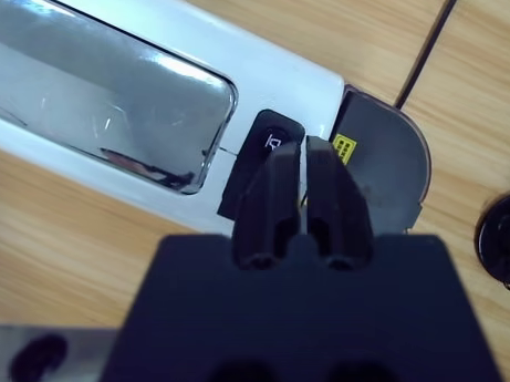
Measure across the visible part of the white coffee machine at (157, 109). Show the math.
Actual span ~ 8.9 cm
Opposite edges: (118, 198), (202, 11)
Span in pixels = sqrt((202 - 118)**2 + (198 - 11)**2) = 205 px
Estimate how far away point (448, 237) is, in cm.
37.4
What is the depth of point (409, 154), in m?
0.186
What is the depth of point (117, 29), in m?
0.126
